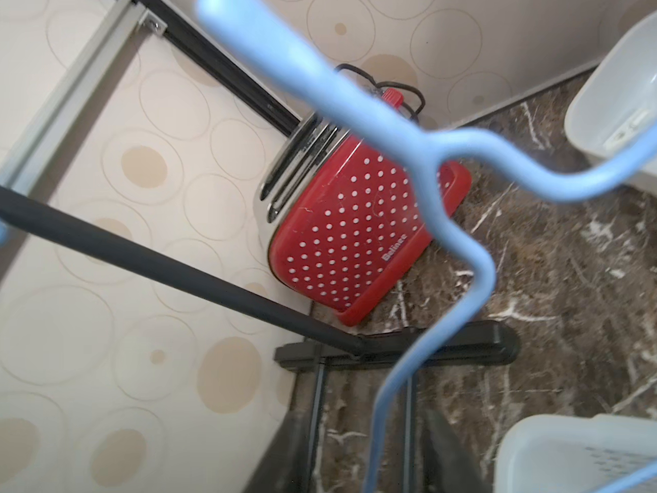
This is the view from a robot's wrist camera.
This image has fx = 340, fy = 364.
Operator: is the spot at pixel column 533, row 293 nearer to camera compared to the spot at pixel column 637, row 405
(yes/no)
Robot: No
Operator: Is it the case that the spot at pixel column 17, row 402 is closer to the camera than the spot at pixel column 106, row 222? (yes/no)
Robot: Yes
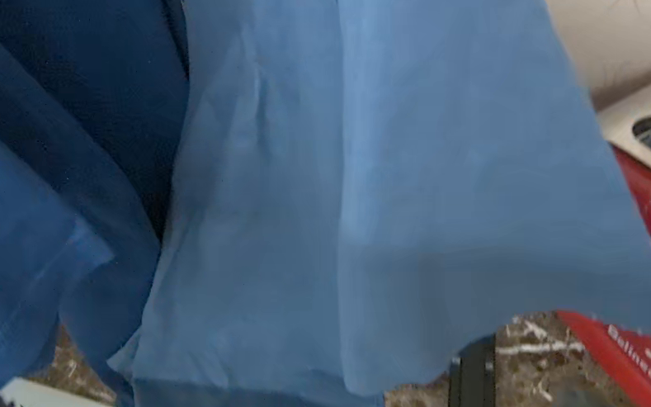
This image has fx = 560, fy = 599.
Operator: is the spot at pixel column 346, row 152 nearer to camera compared to the spot at pixel column 254, row 84
(yes/no)
Robot: Yes
Operator: Is it the case that the spot at pixel column 229, row 335 is closer to the camera than the spot at pixel column 26, row 370? (yes/no)
Robot: No
